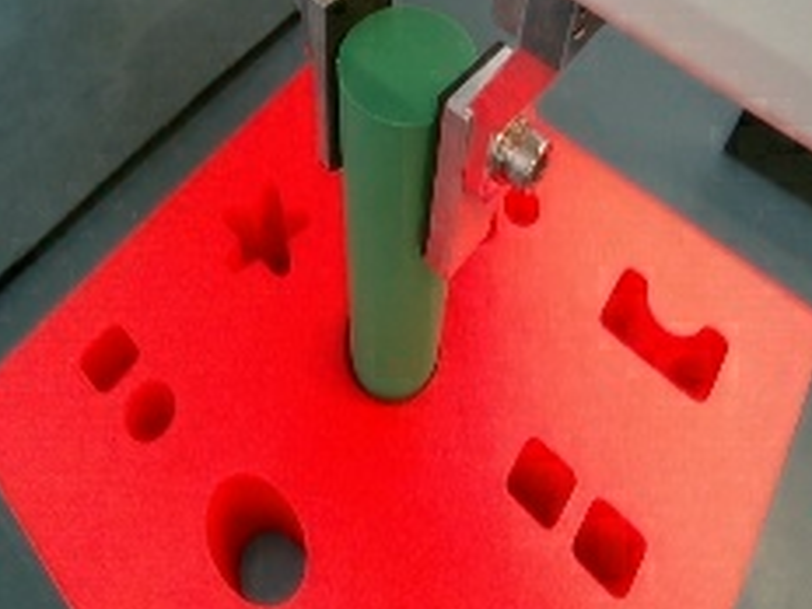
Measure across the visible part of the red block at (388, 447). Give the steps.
Real size: about 24.9 cm
Opposite edges: (40, 331), (747, 567)
Size in the image = sqrt((747 - 40)^2 + (567 - 331)^2) = 745 px
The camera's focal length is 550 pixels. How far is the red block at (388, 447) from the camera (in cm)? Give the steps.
Distance = focal length * real size / size in the image = 550 * 24.9 / 745 = 18.4 cm
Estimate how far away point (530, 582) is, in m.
0.166
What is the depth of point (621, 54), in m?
0.343
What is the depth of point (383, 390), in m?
0.188
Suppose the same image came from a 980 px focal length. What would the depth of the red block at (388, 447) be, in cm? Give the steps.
Distance = focal length * real size / size in the image = 980 * 24.9 / 745 = 32.8 cm
